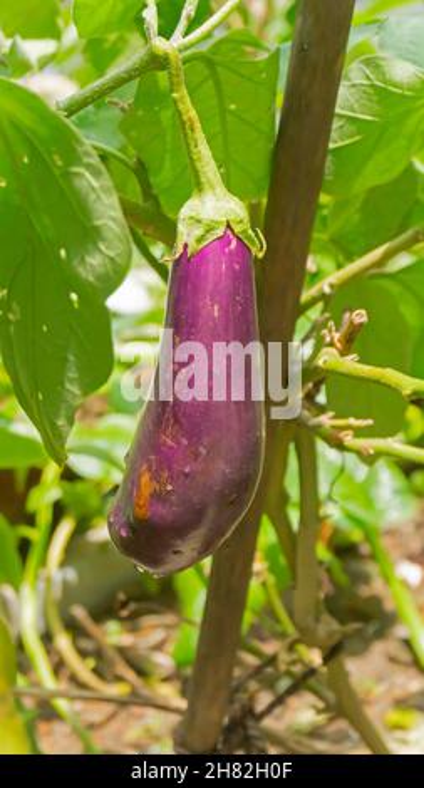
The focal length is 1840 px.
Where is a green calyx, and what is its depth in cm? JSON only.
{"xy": [205, 175], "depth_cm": 78.1}
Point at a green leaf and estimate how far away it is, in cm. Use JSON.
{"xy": [222, 116], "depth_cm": 93.3}
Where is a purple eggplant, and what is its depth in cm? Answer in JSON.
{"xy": [200, 431], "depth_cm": 77.5}
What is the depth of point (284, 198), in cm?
93.2
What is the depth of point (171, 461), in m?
0.781
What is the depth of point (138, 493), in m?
0.793
